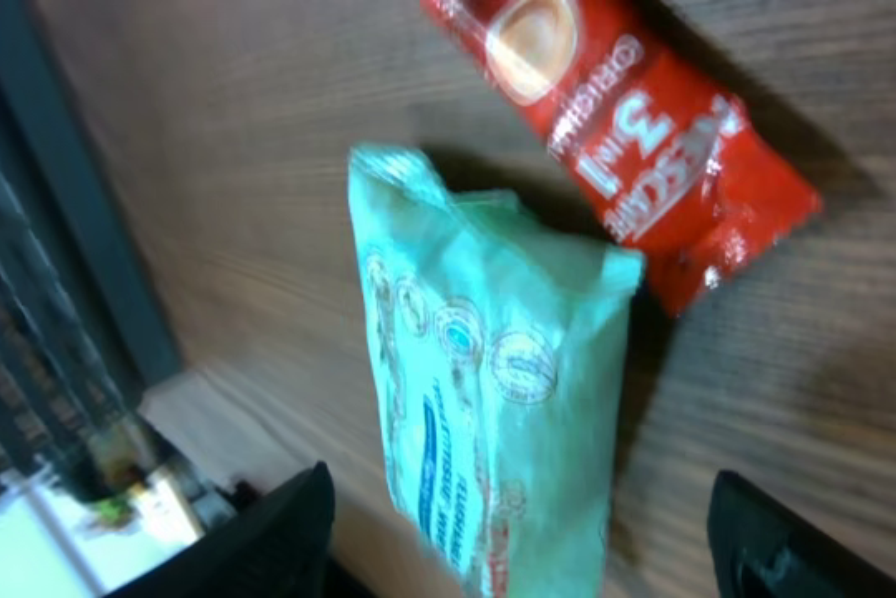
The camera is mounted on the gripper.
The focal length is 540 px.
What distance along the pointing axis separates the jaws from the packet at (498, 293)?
1.7 centimeters forward.
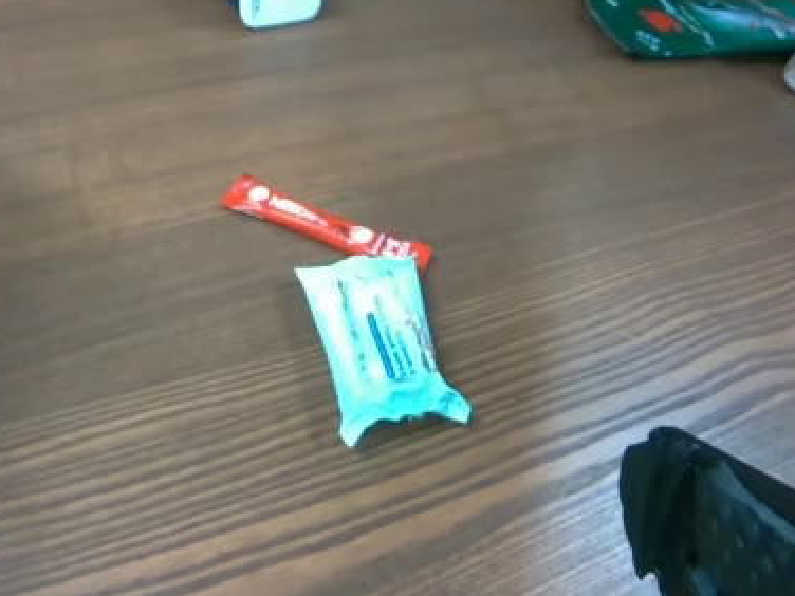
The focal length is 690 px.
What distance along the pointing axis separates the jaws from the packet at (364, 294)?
29.5 centimeters forward.
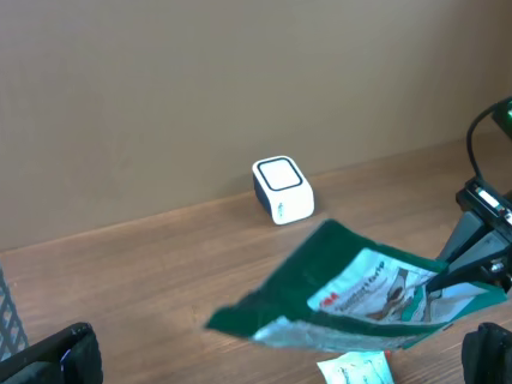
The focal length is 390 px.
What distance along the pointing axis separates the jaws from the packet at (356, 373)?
24.6 centimeters forward.
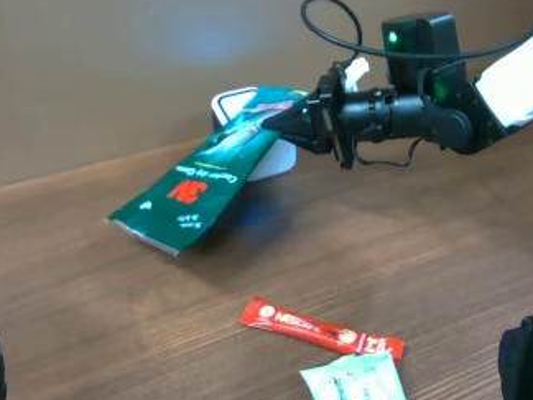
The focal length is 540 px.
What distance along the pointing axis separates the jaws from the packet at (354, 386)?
23.7 centimeters forward.
